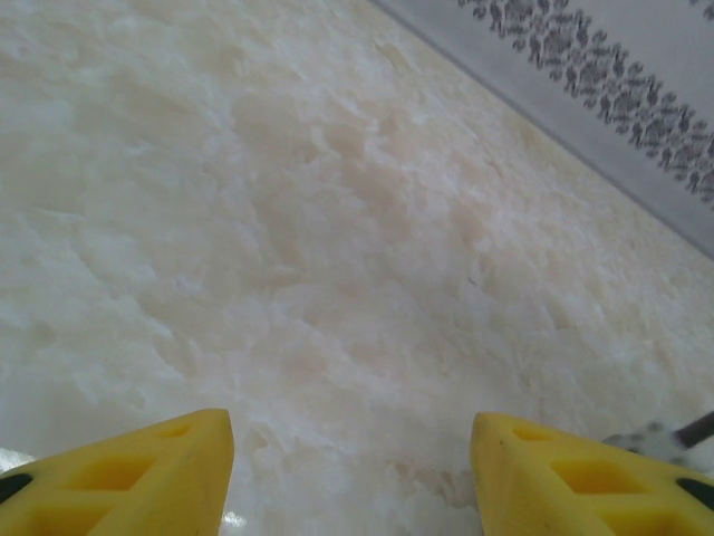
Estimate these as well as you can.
what is distance of point (590, 471) to the camera
Report lengths in centimetres.
7.2
What distance separates point (579, 183) from the camera (centimetres)?
52.9
How far are point (431, 79) and point (500, 468) from each other (centimetres)?
45.3
Is distance camera to point (275, 300) smaller than 20 centimeters?
No
